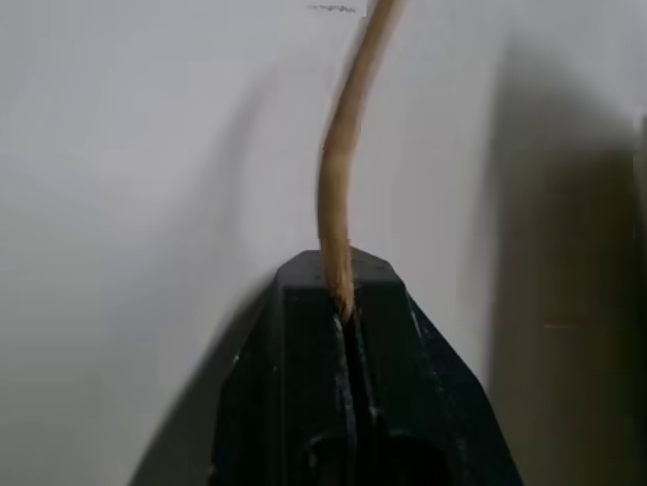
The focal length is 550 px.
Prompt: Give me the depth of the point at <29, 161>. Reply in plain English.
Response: Looks like 3.0 inches.

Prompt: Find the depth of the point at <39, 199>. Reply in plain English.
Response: 3.0 inches from the camera.

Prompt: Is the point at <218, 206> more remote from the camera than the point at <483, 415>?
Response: yes

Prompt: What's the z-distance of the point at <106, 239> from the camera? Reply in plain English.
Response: It's about 3.2 inches away.

